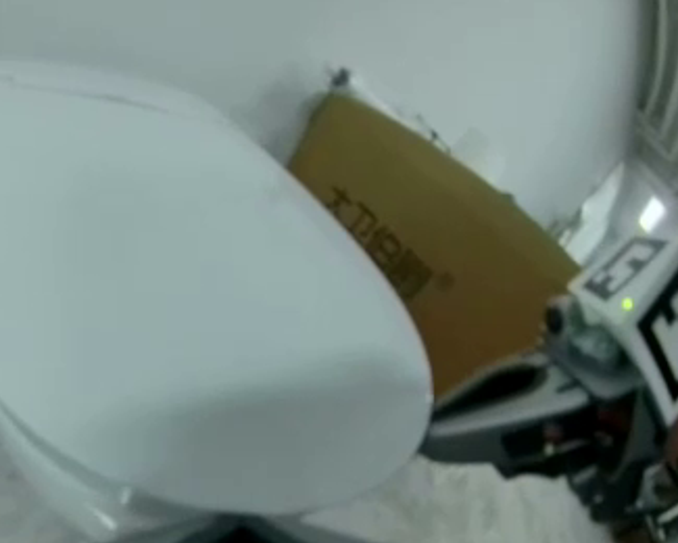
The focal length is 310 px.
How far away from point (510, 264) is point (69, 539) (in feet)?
2.86

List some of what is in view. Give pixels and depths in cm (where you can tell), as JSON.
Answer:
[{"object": "white toilet lid", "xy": [174, 318]}, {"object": "bowl", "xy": [51, 460]}, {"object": "brown cardboard box", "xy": [443, 268], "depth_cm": 64.3}]

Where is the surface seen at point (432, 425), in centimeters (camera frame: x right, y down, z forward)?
(6.0, 8.7, 17.7)

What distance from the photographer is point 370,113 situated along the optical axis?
0.79 m

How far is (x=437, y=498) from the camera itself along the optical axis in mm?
833

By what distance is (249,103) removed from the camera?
0.78 m

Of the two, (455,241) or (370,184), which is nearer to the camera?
(455,241)

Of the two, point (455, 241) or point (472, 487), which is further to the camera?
point (472, 487)

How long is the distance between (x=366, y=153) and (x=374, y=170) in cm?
5.1

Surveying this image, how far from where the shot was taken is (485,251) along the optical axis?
1.975 ft

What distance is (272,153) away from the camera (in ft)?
3.02

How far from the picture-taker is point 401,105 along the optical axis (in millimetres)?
1096

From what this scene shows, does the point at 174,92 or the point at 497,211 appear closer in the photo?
the point at 174,92

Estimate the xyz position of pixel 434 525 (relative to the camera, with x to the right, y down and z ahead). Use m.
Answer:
(0.332, 0.694, 0.747)

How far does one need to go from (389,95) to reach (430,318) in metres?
0.76

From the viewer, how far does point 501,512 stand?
101.2 cm

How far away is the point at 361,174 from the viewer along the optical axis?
782 mm

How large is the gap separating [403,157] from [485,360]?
1.444ft
